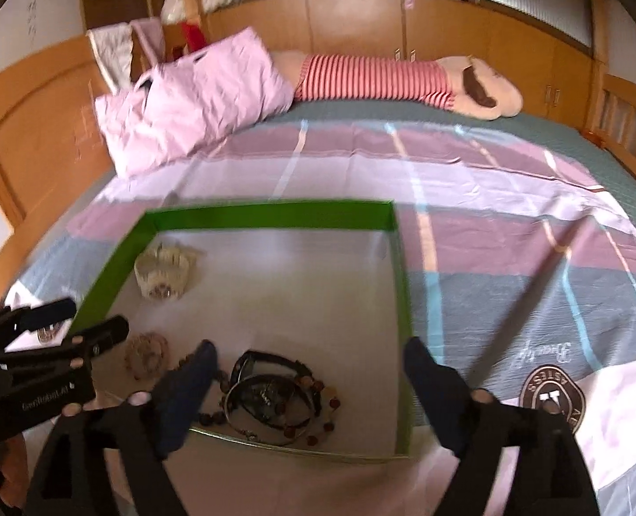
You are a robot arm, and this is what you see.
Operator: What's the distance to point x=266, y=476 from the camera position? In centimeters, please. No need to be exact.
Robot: 15 centimeters
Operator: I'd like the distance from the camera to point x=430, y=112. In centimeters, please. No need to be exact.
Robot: 70 centimeters
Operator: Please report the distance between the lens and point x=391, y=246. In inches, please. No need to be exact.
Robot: 9 inches
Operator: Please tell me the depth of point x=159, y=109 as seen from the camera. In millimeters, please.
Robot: 520 millimeters
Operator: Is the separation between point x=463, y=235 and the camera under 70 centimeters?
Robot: Yep
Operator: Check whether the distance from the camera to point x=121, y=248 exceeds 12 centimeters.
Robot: Yep
